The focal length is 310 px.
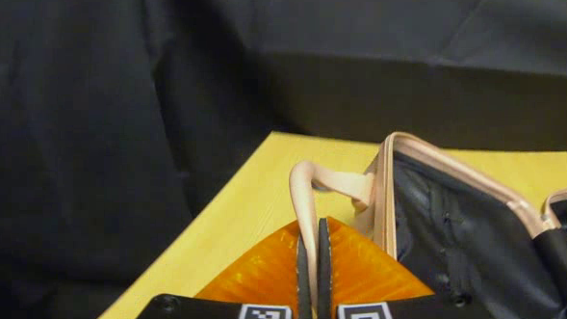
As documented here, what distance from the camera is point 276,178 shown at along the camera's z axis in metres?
0.419

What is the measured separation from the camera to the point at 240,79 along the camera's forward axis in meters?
0.530

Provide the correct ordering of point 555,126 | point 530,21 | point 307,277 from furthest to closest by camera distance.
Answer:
1. point 555,126
2. point 530,21
3. point 307,277

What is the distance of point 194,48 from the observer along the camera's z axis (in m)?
0.509

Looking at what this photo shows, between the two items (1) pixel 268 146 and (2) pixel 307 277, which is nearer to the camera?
(2) pixel 307 277

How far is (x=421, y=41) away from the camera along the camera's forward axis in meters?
0.390

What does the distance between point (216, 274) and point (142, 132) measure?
14.50 inches

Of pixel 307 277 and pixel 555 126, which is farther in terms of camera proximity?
pixel 555 126

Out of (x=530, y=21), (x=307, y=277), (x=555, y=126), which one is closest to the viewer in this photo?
(x=307, y=277)

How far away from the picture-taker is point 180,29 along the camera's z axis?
48.7cm

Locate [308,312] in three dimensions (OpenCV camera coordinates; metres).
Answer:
(0.006, 0.054, 0.082)

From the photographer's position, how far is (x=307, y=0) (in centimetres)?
41.3

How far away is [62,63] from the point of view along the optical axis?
1.233 ft

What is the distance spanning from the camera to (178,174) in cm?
60.1

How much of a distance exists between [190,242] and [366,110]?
1.173ft

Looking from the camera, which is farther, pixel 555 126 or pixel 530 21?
pixel 555 126

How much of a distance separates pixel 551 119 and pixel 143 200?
78.2cm

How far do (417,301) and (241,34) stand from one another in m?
0.502

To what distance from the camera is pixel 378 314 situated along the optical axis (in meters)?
0.071

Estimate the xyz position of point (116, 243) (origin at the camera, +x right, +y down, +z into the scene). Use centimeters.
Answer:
(-35.6, 22.5, 57.0)

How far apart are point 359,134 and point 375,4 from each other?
0.253 m

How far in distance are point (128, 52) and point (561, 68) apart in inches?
29.15

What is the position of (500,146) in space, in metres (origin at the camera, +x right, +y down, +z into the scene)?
(0.384, -0.003, 0.450)
